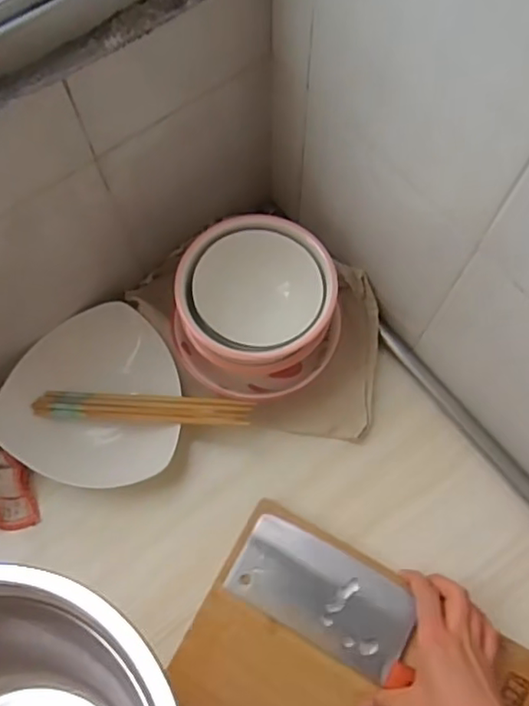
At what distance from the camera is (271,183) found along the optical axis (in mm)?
704

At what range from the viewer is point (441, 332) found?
609 millimetres

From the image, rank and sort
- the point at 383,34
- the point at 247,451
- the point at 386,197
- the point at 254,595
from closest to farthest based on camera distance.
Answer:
the point at 383,34 → the point at 386,197 → the point at 254,595 → the point at 247,451

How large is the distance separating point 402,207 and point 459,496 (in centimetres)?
29.6

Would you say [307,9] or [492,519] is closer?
[307,9]

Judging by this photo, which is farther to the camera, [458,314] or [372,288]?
[372,288]

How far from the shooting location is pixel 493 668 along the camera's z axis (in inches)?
21.18

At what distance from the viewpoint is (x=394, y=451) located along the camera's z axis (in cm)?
64.3

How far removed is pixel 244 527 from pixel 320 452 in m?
0.109

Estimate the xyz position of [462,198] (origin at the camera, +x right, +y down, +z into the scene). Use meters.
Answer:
(0.143, -0.112, 0.449)

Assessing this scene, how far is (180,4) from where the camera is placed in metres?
0.448

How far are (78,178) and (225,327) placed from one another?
21.2 cm

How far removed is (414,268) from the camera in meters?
0.570

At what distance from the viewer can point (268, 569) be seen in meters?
0.595

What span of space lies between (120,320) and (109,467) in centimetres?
15.4

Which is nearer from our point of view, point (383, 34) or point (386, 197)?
point (383, 34)

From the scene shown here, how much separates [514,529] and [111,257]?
49.9 cm

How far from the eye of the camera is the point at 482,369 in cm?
60.4

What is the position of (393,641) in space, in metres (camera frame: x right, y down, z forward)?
(0.117, 0.261, 0.564)

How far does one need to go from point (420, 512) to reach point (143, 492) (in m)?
0.286

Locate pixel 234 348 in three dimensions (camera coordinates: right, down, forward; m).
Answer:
(-0.028, -0.004, 0.572)

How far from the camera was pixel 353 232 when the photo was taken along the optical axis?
24.45 inches

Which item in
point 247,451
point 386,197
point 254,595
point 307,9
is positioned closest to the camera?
point 307,9
